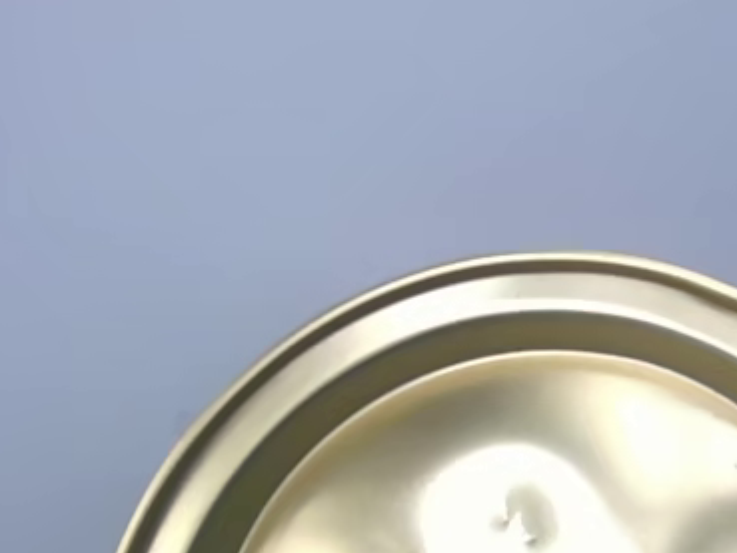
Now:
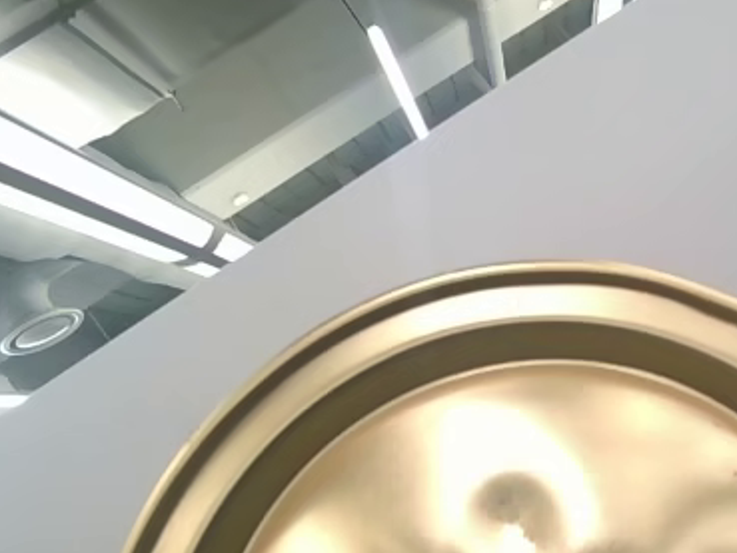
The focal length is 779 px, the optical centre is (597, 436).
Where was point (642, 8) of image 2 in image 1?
out of view
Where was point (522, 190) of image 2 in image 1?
out of view
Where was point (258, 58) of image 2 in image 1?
out of view
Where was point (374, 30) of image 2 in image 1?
out of view
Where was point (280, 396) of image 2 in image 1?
moved
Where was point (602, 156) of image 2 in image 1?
out of view
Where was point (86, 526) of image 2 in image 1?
out of view
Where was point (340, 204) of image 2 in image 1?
out of view
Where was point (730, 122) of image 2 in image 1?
out of view
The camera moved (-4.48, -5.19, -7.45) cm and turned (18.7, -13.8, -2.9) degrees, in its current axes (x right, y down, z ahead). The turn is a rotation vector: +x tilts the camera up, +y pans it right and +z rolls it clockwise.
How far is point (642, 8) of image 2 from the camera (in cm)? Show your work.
Match in image 1: out of view, so can't triangulate
Estimated depth ≈ 38.3 cm
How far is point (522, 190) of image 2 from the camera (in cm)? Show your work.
Match in image 1: out of view, so can't triangulate
Estimated depth ≈ 36.1 cm
